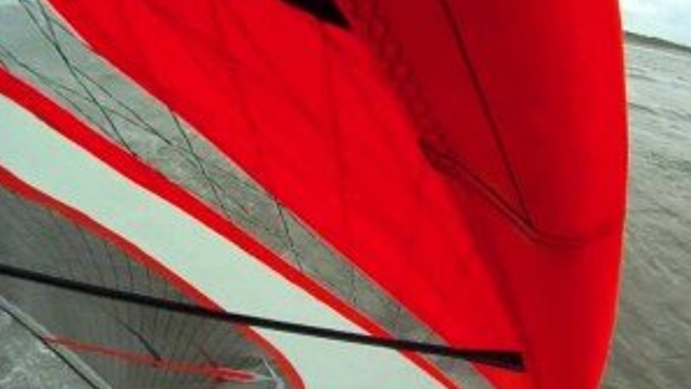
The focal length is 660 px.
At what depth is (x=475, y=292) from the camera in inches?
48.5

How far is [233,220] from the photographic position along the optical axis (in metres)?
1.29

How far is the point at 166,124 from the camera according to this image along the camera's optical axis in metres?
1.08

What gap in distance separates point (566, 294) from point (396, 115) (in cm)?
45

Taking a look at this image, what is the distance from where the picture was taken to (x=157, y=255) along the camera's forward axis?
130 centimetres

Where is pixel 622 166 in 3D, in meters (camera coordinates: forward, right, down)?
(0.99, 0.42, -0.04)

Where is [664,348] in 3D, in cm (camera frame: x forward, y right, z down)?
(375, 186, 90)

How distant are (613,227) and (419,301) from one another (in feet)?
1.39

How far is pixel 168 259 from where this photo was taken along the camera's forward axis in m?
1.31

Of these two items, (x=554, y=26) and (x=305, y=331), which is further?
(x=305, y=331)

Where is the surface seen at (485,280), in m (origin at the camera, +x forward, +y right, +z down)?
(1.20, 0.26, 0.16)

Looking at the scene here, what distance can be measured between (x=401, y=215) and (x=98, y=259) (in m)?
0.60

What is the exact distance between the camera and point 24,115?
106cm

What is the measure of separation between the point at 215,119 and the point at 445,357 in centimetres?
75

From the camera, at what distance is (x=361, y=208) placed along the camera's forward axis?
46.3 inches

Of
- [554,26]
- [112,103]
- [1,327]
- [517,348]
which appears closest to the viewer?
[554,26]

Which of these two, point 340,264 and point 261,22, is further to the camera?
point 340,264

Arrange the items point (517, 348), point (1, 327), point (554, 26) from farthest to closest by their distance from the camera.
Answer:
point (1, 327) → point (517, 348) → point (554, 26)

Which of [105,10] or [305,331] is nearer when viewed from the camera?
[105,10]

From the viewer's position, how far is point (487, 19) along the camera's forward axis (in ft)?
2.61

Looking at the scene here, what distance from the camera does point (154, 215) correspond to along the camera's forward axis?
1.24 metres

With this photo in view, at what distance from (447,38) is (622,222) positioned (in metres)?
0.49

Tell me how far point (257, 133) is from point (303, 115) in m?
0.10
